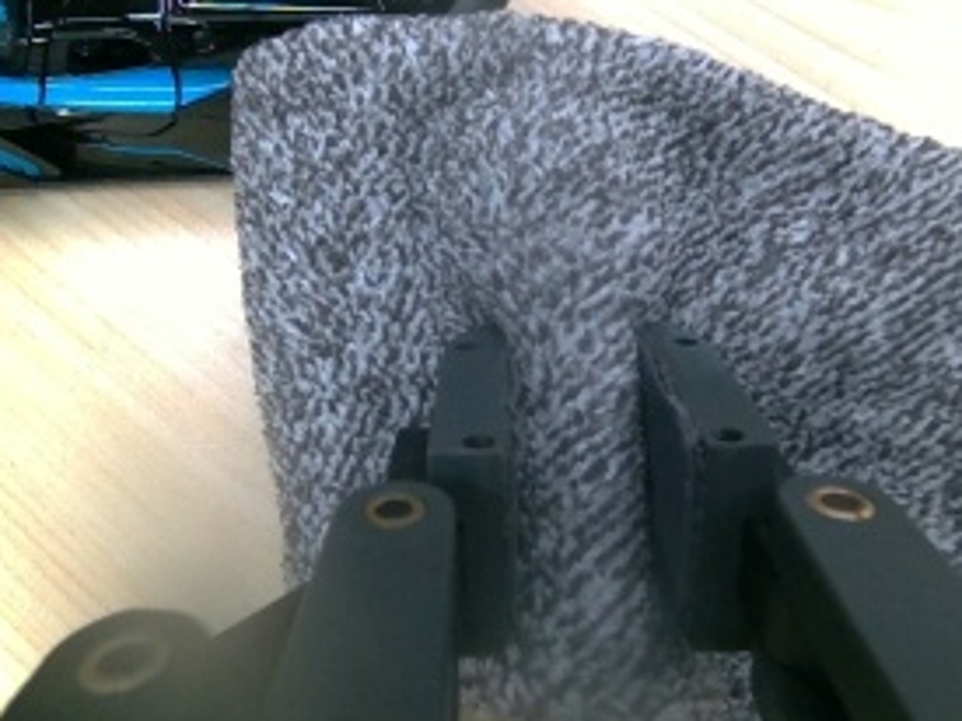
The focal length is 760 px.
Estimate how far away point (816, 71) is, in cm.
18.1
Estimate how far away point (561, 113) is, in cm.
9.3
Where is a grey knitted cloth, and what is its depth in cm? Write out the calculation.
Location: (673, 274)
Opposite edges: (526, 718), (714, 65)
Apparent size = √((714 − 526)² + (718 − 65)²) = 680 px
Physical size ≈ 7.9 cm
Distance = focal length × physical size ÷ apparent size = 760 × 7.9 ÷ 680 = 8.8 cm
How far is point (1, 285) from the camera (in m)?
0.151
